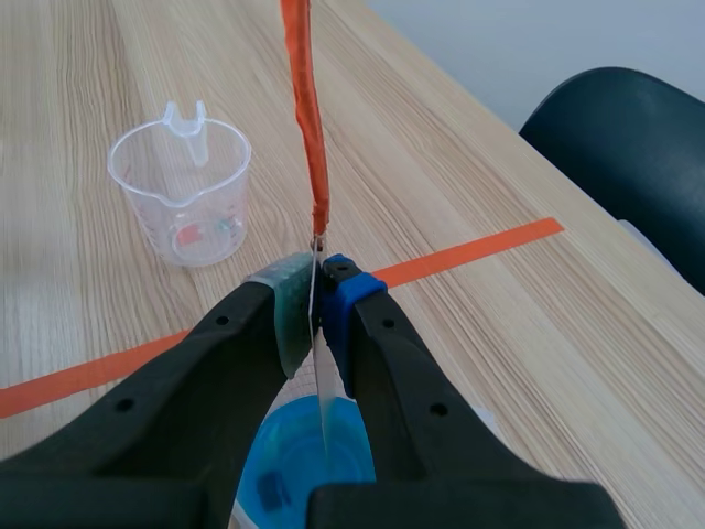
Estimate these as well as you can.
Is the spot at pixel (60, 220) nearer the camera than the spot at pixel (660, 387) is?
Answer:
Nope.
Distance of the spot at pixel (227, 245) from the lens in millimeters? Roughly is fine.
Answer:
Around 332 mm.
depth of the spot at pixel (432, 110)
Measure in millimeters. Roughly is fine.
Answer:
Around 528 mm.
